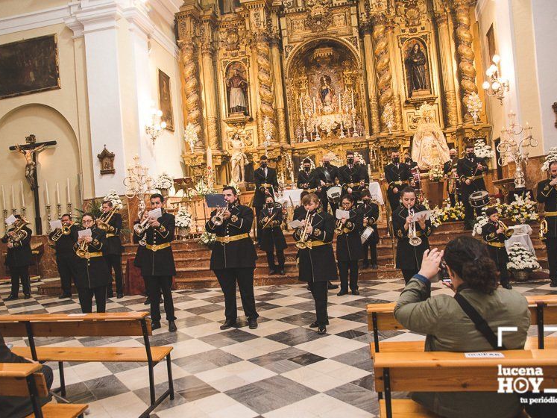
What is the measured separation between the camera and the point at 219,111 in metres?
17.0

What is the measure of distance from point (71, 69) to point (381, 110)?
10118 mm

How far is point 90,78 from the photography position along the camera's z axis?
1304 cm

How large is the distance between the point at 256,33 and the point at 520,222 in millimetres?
11140

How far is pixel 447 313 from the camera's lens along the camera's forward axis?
237 centimetres

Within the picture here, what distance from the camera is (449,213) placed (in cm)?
1093

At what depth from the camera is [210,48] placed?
17.0 m

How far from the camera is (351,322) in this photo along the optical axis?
609 cm

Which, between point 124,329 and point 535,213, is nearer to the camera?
point 124,329

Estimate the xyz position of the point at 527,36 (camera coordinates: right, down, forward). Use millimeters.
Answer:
(6113, -4223, 11397)

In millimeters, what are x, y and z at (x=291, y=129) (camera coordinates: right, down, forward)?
(463, -2934, 16894)

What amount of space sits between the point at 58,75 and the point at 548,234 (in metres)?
13.2

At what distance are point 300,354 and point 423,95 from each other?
13093 mm

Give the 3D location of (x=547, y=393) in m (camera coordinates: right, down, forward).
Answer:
(1.39, 0.95, 2.40)

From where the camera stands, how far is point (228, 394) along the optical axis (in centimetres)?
396

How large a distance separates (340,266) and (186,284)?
3.78 metres

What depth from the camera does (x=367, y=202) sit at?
8839mm

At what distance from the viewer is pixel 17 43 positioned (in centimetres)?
1369

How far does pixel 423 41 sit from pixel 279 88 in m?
5.27

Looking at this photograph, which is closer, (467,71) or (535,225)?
(535,225)

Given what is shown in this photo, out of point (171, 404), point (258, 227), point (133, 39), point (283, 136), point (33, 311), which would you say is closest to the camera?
point (171, 404)

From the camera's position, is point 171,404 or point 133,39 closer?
point 171,404

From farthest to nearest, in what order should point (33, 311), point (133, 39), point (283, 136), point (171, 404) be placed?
point (283, 136)
point (133, 39)
point (33, 311)
point (171, 404)
